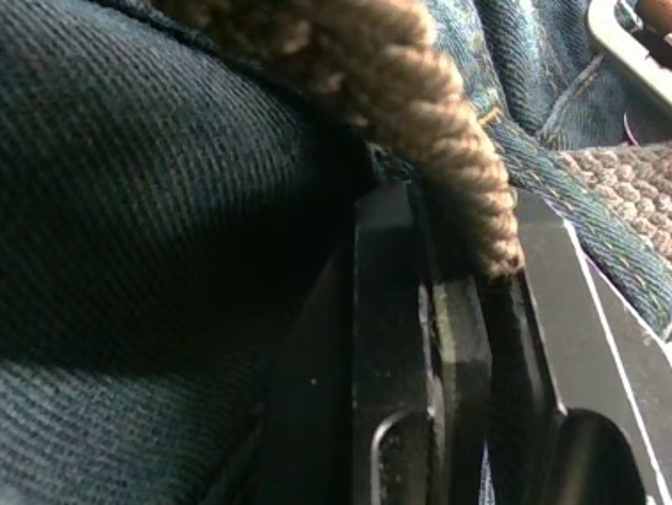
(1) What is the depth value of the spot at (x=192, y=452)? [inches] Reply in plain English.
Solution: The estimated depth of the spot at (x=192, y=452) from the camera is 3.0 in.
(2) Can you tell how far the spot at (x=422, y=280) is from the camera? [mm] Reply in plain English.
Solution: From the viewpoint of this photo, the spot at (x=422, y=280) is 68 mm away.
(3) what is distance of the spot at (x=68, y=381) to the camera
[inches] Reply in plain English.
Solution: Along the camera's viewing axis, the spot at (x=68, y=381) is 2.8 in out.
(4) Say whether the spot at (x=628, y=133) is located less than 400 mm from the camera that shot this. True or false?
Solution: True
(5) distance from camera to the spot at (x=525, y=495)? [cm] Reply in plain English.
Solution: The spot at (x=525, y=495) is at a depth of 6.1 cm.
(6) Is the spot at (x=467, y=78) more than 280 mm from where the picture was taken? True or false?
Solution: False
